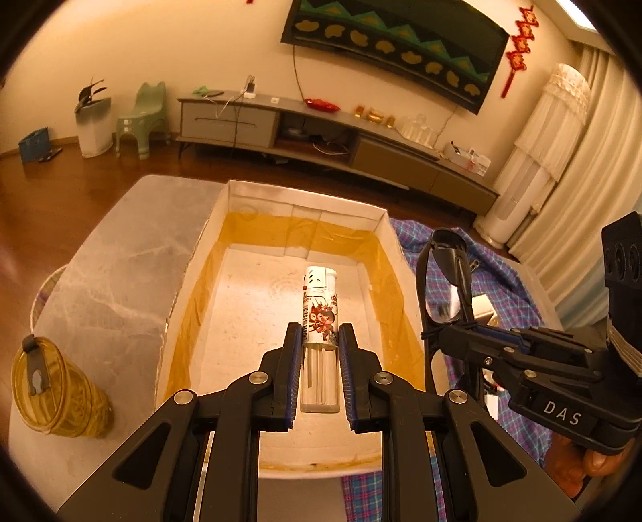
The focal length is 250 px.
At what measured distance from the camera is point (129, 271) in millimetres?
287

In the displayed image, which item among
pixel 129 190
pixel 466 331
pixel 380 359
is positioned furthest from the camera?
pixel 129 190

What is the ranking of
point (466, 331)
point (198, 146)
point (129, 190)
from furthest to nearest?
point (198, 146), point (129, 190), point (466, 331)

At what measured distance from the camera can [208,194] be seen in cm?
45.2

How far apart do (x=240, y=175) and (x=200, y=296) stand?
1.35 meters

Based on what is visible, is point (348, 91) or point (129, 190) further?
point (348, 91)

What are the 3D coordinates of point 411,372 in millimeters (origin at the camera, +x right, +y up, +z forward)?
(101, -114, 235)

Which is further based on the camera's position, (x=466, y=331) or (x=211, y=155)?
(x=211, y=155)

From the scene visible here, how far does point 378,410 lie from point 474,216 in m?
2.14

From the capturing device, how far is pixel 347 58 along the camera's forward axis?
1.16 m

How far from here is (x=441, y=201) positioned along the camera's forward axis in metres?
1.80

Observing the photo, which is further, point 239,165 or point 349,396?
point 239,165

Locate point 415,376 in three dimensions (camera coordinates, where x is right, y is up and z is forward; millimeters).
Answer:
(103, -116, 228)

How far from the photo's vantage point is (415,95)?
1314 mm

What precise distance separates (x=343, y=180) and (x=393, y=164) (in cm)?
39.3

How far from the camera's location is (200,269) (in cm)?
22.1

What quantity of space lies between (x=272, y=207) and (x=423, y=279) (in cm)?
22.6

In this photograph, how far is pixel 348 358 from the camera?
0.306 feet

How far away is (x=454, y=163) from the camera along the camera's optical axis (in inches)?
59.36

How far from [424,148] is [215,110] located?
130.9 cm

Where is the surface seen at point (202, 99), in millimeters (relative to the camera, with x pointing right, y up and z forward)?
(-656, 950, 1070)

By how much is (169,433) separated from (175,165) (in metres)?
1.71

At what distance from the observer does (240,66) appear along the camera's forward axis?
117.2cm
